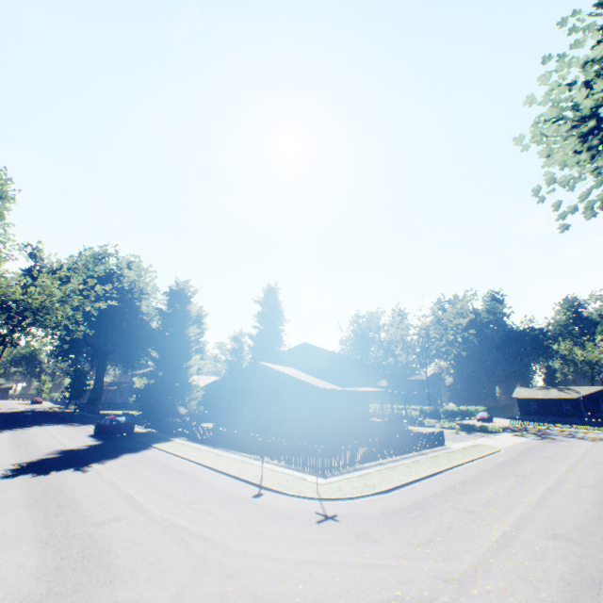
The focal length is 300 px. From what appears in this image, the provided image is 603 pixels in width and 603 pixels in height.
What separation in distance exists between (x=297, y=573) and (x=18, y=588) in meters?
5.45

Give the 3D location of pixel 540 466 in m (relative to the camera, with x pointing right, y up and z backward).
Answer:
(14.21, -9.84, -17.94)

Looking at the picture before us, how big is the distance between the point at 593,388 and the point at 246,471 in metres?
71.1

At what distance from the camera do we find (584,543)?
27.3 ft

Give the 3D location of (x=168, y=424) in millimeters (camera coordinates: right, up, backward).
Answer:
(-12706, -11718, -28734)

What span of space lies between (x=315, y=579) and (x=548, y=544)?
266 inches

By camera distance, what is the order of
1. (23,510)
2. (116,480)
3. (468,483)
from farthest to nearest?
(468,483)
(116,480)
(23,510)

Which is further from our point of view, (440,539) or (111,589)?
(440,539)

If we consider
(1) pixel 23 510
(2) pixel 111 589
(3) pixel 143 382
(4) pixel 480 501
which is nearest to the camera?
(2) pixel 111 589

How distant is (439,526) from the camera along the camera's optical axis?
917cm

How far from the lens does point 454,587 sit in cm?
621

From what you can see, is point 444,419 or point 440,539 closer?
point 440,539

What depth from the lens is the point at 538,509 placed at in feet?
35.6

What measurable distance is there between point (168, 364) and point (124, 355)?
35.6 meters

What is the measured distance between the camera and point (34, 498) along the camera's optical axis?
1073cm

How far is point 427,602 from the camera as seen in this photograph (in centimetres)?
573

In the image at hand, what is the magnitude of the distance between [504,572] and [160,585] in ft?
24.4

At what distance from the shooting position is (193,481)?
1324 centimetres

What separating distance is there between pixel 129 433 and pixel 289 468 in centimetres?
1764

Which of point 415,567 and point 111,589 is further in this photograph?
point 415,567

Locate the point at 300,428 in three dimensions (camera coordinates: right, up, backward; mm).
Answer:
(-117, -10534, -25062)

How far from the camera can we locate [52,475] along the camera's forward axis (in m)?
13.7

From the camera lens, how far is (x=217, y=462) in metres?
16.7
